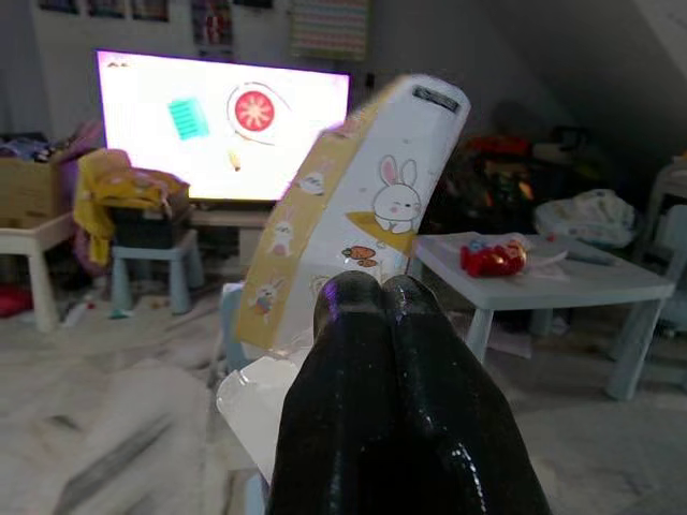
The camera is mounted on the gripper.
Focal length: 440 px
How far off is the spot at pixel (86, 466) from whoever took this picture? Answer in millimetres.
About 1069 mm.
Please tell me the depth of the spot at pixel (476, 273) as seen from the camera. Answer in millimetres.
1229 mm or so.
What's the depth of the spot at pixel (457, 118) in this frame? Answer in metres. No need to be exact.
The camera is 0.14 m from the spot at pixel (457, 118).
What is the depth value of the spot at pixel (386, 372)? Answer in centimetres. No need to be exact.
7 cm, roughly.
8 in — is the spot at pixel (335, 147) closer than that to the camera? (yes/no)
yes
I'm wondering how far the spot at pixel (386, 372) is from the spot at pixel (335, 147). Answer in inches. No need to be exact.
~4 in
